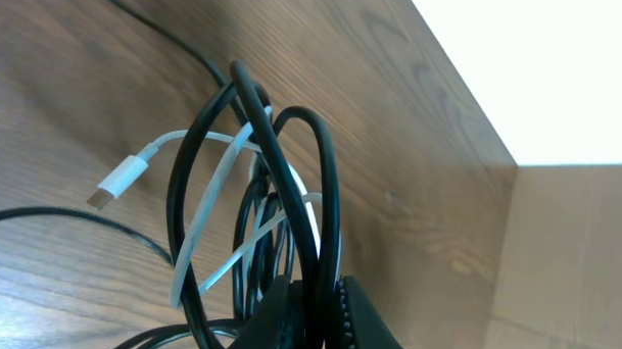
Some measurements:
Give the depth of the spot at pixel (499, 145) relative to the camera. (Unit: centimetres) around 81 cm
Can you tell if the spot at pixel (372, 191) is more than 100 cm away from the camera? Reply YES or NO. NO
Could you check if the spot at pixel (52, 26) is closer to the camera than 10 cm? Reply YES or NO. NO
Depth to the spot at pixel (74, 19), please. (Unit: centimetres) around 24 cm
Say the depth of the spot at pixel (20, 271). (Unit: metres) around 0.22 m
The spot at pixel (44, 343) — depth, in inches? around 9 in
